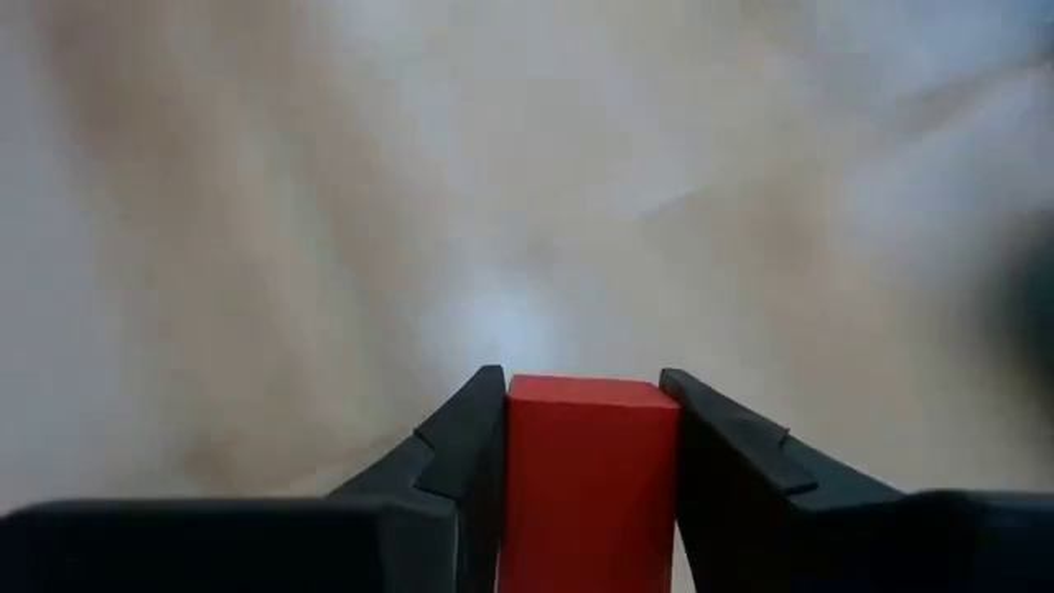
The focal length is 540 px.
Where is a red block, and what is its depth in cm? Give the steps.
Location: (590, 462)
Edges: (505, 483), (673, 491)
Size in the image = √((673 − 505)² + (491 − 483)²) = 168 px
Physical size ≈ 2.7 cm
Depth = focal length × physical size ÷ size in the image = 540 × 2.7 ÷ 168 = 8.7 cm
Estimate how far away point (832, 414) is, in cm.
16.3
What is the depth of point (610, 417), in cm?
8.8
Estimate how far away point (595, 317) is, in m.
0.156
